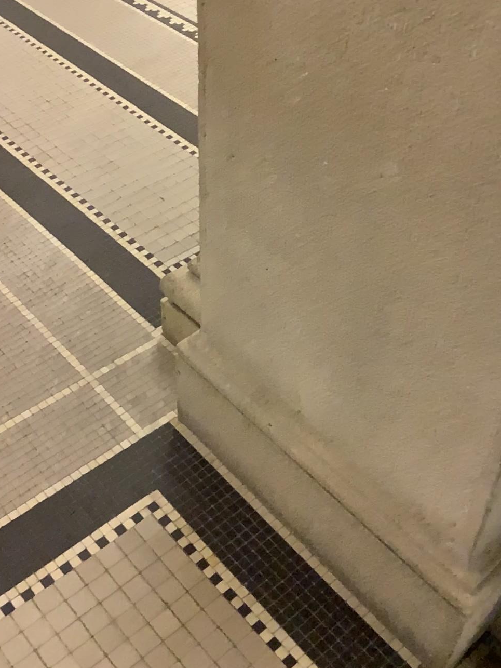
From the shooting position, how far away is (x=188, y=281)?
1824 mm

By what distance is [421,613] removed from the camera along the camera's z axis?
139 centimetres

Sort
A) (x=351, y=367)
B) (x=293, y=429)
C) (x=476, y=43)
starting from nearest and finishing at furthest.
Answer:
(x=476, y=43)
(x=351, y=367)
(x=293, y=429)

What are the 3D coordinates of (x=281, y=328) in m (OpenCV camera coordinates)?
(0.05, -0.01, 1.36)

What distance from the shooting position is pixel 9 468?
169 cm

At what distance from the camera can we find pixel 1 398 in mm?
1811

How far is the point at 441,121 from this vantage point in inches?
35.9

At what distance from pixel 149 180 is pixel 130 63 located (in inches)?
29.9

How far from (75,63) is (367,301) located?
2177 mm

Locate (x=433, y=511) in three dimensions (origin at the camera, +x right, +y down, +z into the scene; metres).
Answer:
(0.27, 0.26, 1.27)

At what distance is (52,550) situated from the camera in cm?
156

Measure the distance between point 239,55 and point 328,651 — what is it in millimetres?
988

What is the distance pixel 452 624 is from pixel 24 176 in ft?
5.66

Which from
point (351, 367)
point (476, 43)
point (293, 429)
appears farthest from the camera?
point (293, 429)

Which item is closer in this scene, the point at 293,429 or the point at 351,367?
the point at 351,367

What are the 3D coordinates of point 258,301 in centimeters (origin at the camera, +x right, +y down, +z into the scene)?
(1, -5, 138)

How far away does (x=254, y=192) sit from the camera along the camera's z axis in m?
1.25

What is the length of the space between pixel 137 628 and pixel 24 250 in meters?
1.10

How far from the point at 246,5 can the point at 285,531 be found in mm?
961

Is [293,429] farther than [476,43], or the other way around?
[293,429]

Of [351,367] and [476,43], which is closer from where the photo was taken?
[476,43]

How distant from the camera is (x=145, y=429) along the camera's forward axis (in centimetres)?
178

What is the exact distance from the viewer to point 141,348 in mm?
1934
